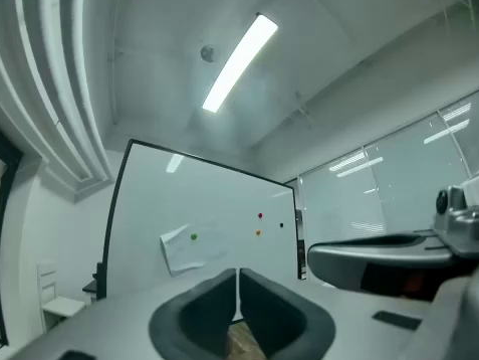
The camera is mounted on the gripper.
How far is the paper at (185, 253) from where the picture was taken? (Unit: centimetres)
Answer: Around 65 cm
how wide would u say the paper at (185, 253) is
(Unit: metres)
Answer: Around 0.21 m
